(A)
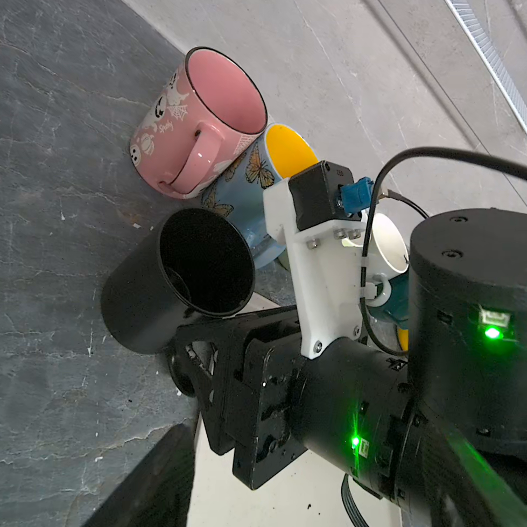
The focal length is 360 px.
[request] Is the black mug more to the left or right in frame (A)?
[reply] left
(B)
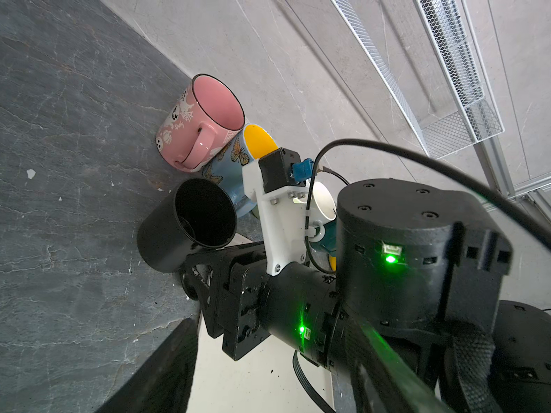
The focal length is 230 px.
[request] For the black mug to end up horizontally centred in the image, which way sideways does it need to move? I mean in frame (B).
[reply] right
